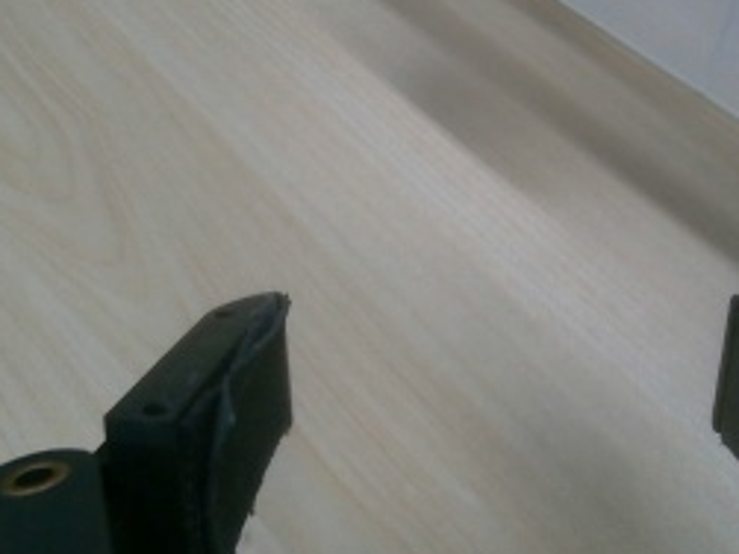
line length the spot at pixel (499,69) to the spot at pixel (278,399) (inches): 5.2
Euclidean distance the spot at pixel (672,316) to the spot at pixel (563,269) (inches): 1.1
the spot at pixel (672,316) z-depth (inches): 5.9
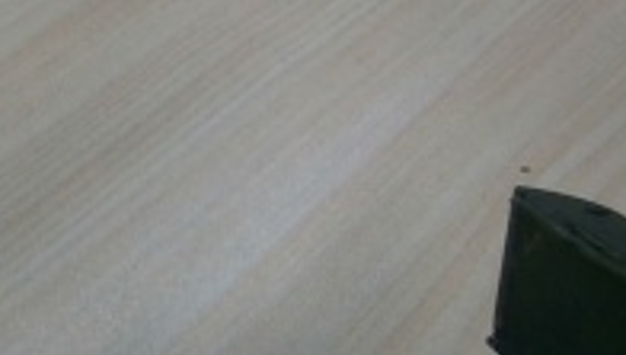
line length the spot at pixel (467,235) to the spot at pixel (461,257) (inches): 0.2
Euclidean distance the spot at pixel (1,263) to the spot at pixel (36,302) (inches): 0.4
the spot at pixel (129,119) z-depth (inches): 6.1
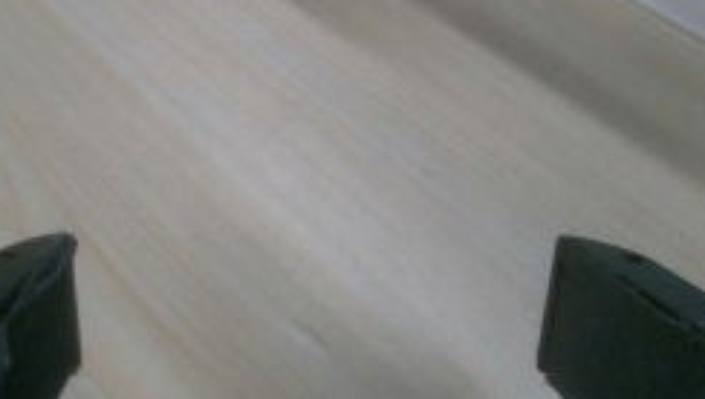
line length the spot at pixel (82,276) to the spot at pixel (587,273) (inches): 4.2
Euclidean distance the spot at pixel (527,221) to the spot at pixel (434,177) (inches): 0.9
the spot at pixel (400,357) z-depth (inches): 5.3
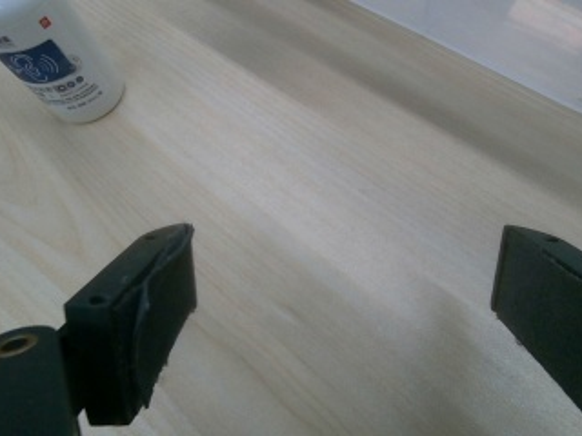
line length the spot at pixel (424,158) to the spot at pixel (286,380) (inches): 3.4
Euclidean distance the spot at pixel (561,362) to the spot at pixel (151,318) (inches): 3.0
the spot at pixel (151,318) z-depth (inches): 2.8
